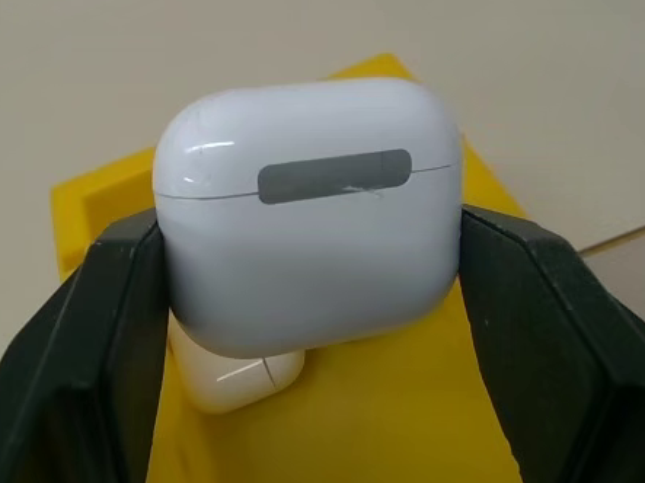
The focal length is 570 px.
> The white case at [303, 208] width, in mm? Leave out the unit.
48
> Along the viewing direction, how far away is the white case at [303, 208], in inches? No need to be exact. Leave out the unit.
3
